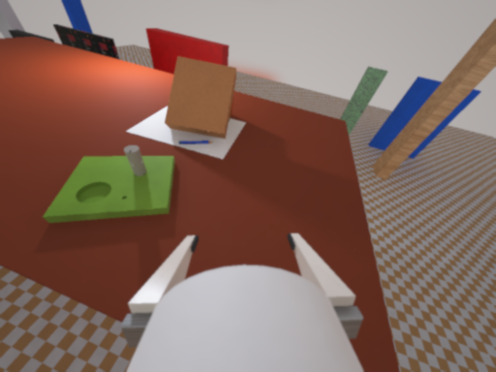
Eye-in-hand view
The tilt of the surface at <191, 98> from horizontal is 42°.
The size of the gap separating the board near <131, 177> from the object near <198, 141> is 6.5 cm.
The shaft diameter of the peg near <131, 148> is 2.3 cm.
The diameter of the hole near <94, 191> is 4.8 cm.
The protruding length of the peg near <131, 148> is 5.4 cm.
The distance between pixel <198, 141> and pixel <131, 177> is 18.2 cm.
